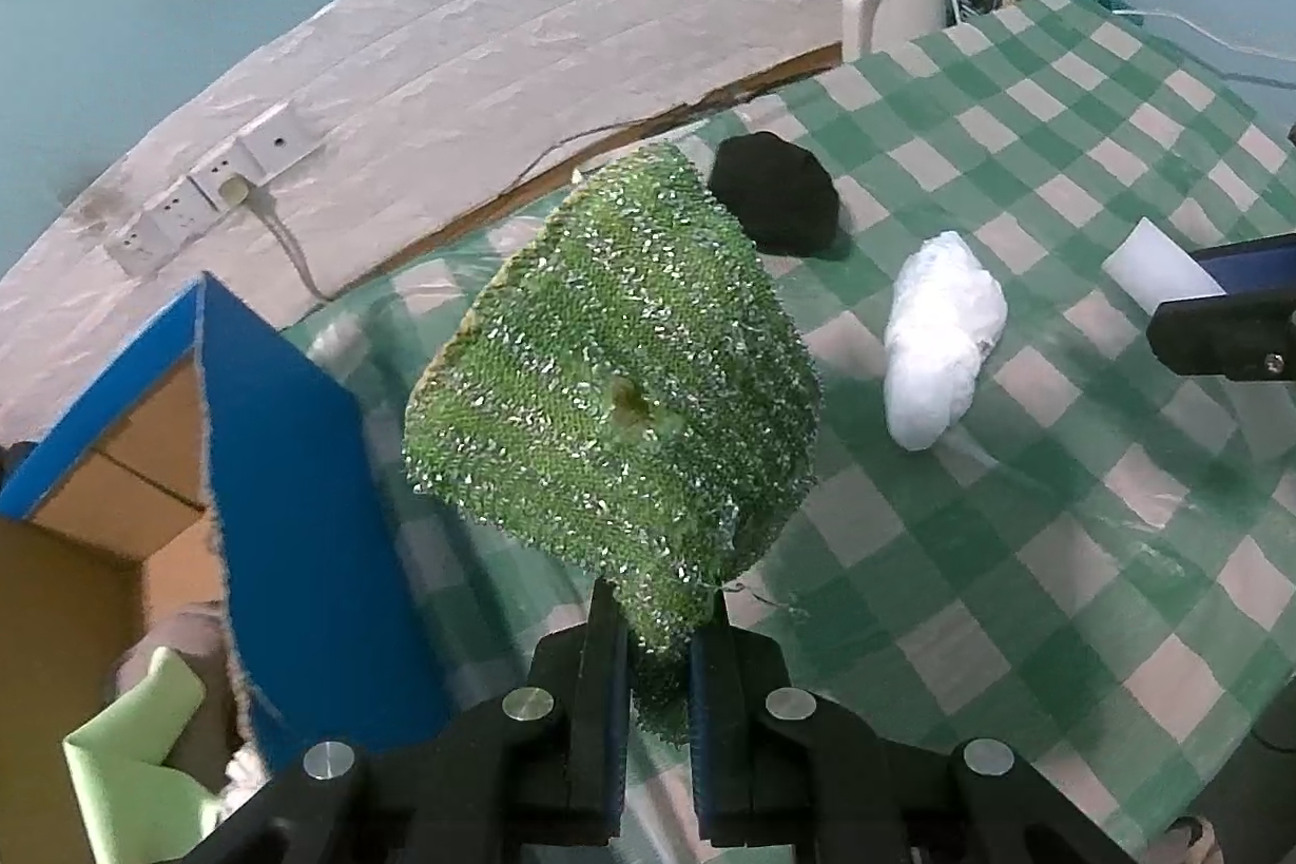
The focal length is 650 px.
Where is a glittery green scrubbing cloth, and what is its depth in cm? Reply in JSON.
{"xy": [621, 406], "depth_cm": 9.8}
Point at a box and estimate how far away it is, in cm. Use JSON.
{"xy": [211, 416], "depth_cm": 17.6}
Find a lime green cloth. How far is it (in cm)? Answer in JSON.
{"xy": [165, 797], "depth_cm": 15.6}
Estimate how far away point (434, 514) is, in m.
0.262
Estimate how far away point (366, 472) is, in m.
0.276
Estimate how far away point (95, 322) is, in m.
0.690
